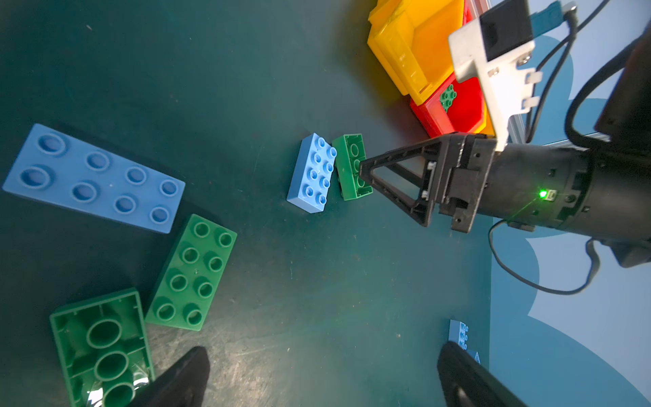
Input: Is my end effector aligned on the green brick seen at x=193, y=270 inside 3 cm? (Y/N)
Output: N
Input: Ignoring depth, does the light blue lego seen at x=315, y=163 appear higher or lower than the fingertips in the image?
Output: The light blue lego seen at x=315, y=163 is higher in the image.
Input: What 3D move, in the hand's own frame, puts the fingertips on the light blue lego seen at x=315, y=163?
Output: Move the gripper 0.1 in to the left, 1.5 in up and 5.9 in forward.
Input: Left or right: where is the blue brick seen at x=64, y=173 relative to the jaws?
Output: The blue brick seen at x=64, y=173? left.
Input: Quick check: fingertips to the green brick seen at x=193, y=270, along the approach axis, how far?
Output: It's 2.2 in.
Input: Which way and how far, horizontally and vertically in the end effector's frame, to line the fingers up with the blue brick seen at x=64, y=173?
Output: The alignment correction needed for the blue brick seen at x=64, y=173 in the end effector's frame is 4.7 in to the left and 2.3 in up.
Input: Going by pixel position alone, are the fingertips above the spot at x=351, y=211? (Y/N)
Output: N.
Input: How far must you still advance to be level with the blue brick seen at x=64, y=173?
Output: That'd be 1.8 in.
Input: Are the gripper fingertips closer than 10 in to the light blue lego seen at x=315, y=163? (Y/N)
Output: Y
